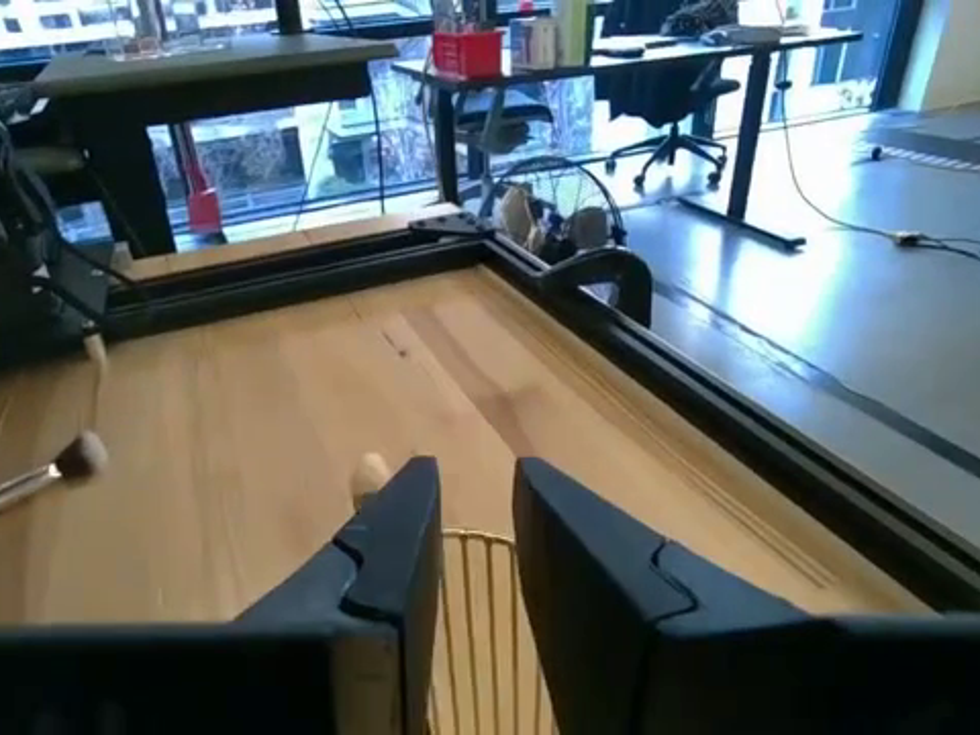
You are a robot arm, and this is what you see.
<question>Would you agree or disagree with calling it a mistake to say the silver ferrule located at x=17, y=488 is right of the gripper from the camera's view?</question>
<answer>agree</answer>
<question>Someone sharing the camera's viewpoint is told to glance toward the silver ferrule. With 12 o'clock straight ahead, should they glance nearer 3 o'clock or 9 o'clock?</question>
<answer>9 o'clock</answer>
